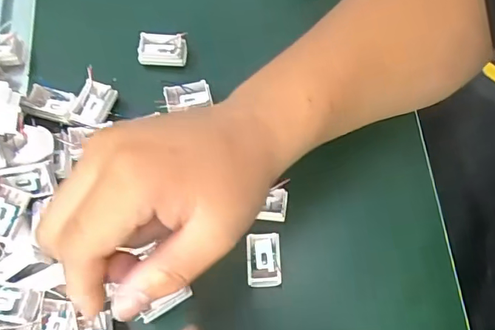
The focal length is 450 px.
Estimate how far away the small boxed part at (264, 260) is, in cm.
30.0
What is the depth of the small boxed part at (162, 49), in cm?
35.2
